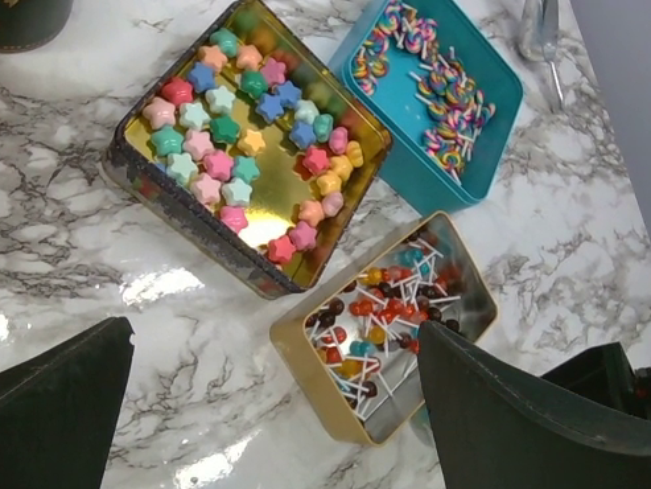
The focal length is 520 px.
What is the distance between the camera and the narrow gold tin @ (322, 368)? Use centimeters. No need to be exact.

37 cm

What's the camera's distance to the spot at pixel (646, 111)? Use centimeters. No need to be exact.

81 cm

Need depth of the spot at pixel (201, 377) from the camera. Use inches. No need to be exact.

14 in

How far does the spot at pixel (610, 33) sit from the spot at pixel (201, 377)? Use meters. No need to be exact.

0.82 m

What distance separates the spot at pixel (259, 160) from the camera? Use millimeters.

427 mm

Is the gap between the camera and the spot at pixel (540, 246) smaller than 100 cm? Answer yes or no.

yes

